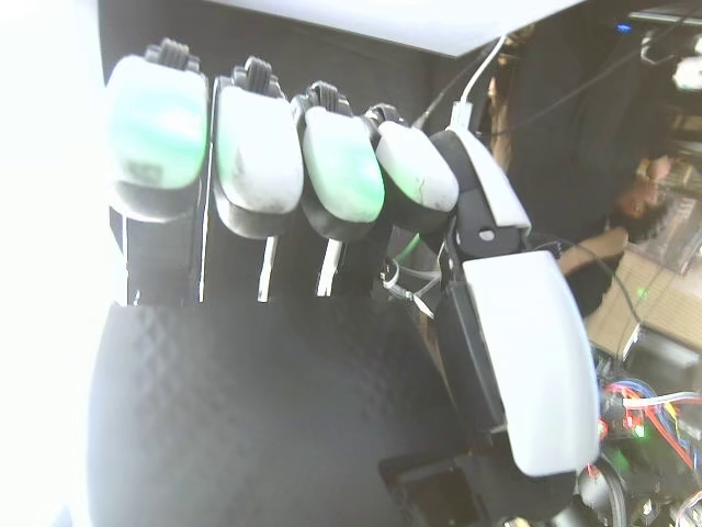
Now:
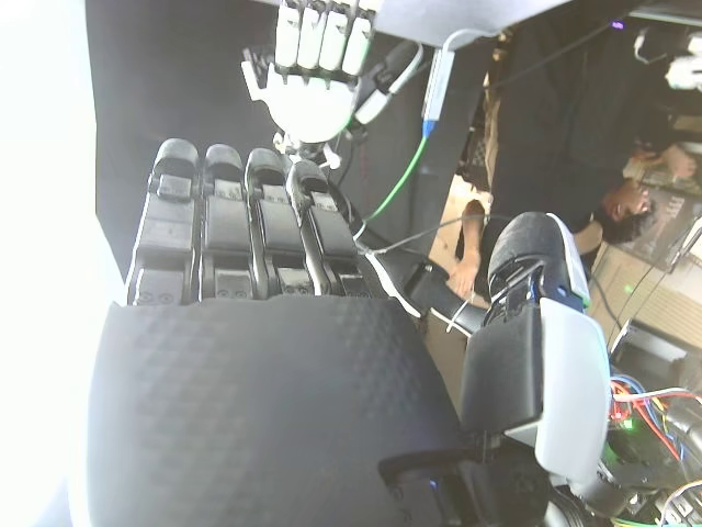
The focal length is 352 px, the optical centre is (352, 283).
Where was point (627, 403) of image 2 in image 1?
[639, 410]
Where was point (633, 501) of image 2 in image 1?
[646, 510]
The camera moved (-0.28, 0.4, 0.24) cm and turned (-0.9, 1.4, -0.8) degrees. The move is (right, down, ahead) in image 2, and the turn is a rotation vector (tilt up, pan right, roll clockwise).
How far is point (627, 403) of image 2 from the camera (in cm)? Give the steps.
Match in image 1: (639, 410)
Lens distortion: too large to triangulate
Estimated depth ≈ 34.3 cm
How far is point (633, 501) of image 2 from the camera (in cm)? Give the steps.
Match in image 1: (646, 510)
Lens distortion: too large to triangulate
Estimated depth ≈ 32.8 cm
